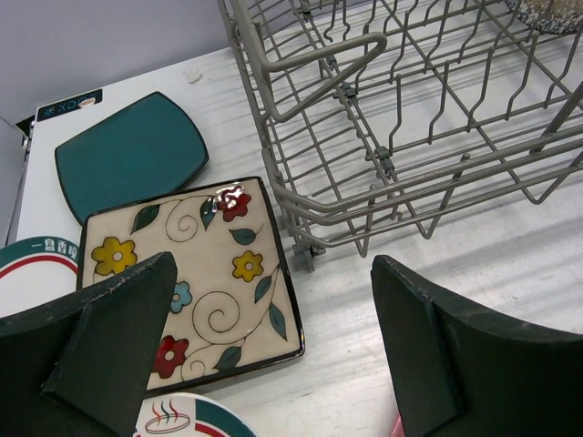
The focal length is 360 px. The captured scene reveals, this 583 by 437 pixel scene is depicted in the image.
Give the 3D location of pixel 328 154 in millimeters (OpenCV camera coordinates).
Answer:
(53, -81, 431)

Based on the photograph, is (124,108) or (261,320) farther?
(124,108)

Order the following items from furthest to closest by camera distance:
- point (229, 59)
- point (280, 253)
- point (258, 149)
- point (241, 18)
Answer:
point (229, 59) > point (258, 149) > point (280, 253) > point (241, 18)

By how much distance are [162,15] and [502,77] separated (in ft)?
1.56

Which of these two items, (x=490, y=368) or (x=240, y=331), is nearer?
(x=490, y=368)

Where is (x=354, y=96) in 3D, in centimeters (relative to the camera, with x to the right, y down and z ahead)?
(8.8, -15.8, 45.0)

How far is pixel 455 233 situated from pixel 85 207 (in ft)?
1.39

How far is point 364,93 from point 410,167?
5.16 inches

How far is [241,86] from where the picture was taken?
0.52 metres

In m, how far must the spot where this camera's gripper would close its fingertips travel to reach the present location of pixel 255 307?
0.21

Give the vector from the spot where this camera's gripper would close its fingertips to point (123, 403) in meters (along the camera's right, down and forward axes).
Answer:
(-0.042, 0.036, -0.046)

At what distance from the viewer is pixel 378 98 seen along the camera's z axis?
462mm

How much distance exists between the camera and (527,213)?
362 millimetres

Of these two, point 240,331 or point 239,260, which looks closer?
point 240,331

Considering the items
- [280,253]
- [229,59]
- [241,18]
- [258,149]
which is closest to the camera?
[241,18]

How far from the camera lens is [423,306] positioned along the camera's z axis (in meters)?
0.09

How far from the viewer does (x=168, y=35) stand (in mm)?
546

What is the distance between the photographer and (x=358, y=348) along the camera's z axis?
1.067ft

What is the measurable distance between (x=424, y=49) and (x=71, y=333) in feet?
1.77

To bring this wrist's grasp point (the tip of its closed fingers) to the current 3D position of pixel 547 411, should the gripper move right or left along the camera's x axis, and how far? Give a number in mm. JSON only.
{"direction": "right", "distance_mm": 45}

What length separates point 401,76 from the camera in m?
0.42

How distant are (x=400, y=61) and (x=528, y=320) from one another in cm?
35.3

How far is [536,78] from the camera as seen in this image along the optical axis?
1.443 ft

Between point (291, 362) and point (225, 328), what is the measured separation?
0.227 ft

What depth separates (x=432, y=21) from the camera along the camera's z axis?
0.49 meters

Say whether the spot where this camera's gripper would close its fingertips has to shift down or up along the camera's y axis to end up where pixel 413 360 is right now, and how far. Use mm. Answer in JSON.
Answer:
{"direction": "down", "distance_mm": 22}

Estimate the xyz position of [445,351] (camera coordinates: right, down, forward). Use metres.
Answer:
(0.036, 0.029, 0.080)
